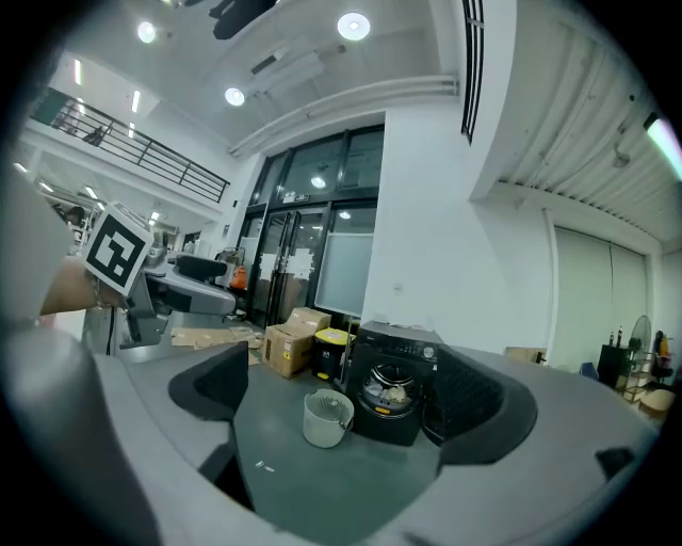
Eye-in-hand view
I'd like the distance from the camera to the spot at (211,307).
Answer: 0.14 meters
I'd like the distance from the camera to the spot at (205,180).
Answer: 3.40 meters
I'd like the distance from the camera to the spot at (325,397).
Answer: 1.05 meters
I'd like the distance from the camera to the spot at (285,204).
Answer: 3.12 meters
